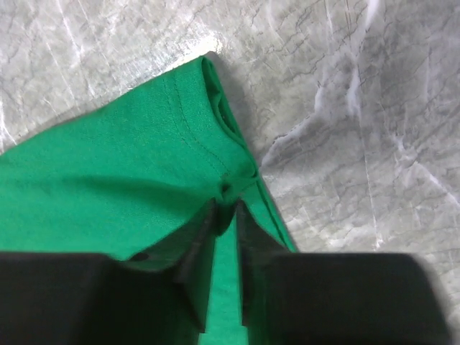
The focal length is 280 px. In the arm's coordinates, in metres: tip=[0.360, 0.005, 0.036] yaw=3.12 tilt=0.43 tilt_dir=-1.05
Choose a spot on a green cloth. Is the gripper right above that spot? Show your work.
Green cloth: pixel (109, 180)
Spot straight below the gripper: (229, 198)
Gap right in the image ≈ -0.082 m
Gap up in the image ≈ -0.003 m
Image right, in the arm's axes = (cos(yaw), sin(yaw)) = (cos(3.12), sin(3.12)) = (-1.000, 0.022)
Image up, in the arm's axes = (-sin(yaw), cos(yaw)) = (-0.022, -1.000)
Move = gap right × image right + gap up × image up = -0.082 × (-1.000, 0.022) + (-0.003) × (-0.022, -1.000) = (0.082, 0.001) m
New position = tip + move = (0.360, 0.005) + (0.082, 0.001) = (0.442, 0.006) m
Distance to move = √(0.082² + 0.001²) = 0.082 m
Lined up (within 0.02 m)? 0.082 ≥ 0.02, so no
